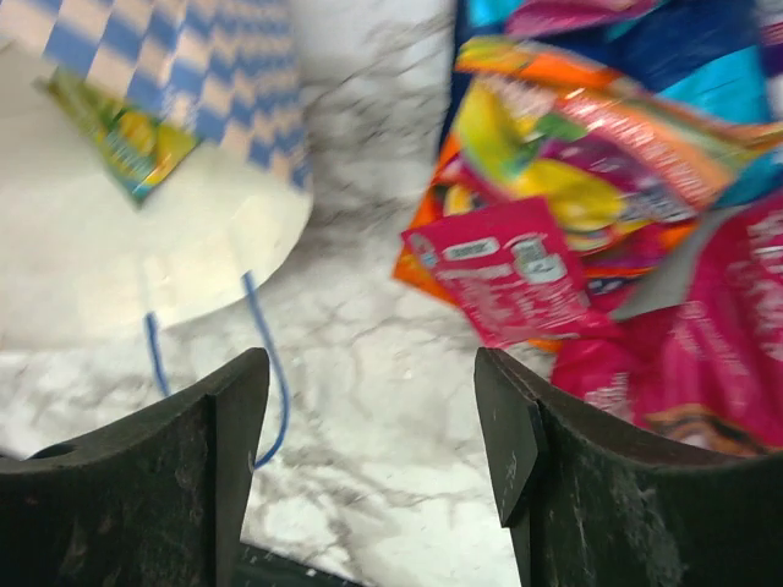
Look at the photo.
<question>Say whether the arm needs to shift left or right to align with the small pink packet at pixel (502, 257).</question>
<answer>Right.</answer>
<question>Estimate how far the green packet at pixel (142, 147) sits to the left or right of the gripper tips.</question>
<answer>Left by 16 cm.</answer>
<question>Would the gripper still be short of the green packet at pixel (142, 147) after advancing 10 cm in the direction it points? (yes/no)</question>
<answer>Yes.</answer>
